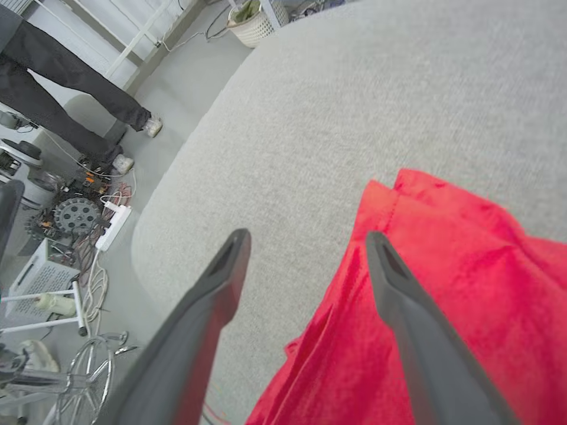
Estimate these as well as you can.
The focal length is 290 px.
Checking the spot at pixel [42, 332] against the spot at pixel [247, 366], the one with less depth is the spot at pixel [247, 366].
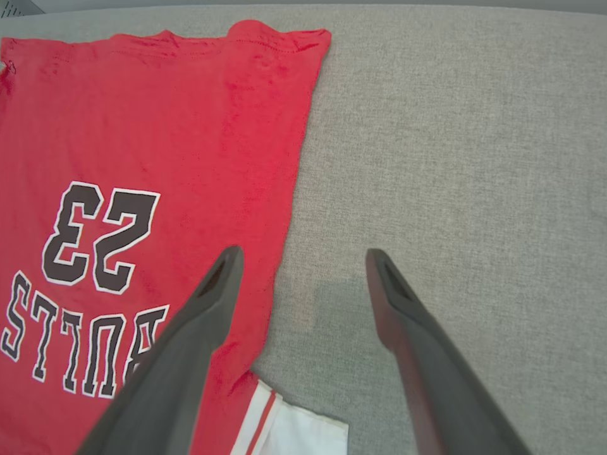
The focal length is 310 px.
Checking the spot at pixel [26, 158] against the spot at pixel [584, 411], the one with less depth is the spot at pixel [584, 411].
